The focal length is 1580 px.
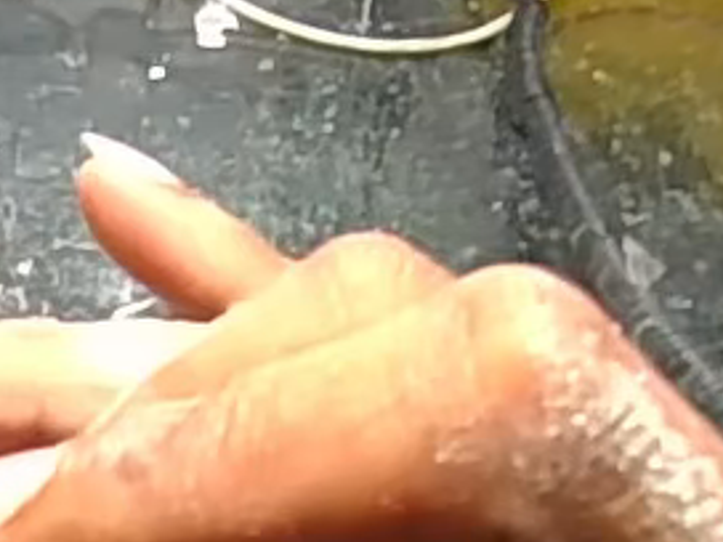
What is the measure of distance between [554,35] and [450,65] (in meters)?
0.043

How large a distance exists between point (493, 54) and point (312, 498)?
1.240 feet

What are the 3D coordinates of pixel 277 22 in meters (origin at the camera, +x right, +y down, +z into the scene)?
(-0.025, -0.074, 0.470)

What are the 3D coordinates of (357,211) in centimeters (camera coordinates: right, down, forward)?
(-0.1, -1.6, 41.3)

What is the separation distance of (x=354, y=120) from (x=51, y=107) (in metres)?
0.085

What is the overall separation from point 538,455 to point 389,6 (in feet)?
1.313

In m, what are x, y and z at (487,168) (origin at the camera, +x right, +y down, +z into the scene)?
(0.034, -0.028, 0.435)

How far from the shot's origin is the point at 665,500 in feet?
0.364

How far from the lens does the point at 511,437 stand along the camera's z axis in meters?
0.108

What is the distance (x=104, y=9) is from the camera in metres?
0.462

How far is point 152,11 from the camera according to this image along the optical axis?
0.464 metres

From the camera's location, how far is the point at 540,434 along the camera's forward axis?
0.108m

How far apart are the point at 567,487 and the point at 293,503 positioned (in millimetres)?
19

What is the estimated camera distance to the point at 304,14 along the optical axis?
47.9 cm

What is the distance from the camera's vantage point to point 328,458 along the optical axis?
0.112 m

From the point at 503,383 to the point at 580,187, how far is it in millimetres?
298

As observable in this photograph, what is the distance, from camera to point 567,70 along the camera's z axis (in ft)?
1.587

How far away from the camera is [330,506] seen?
0.366 feet
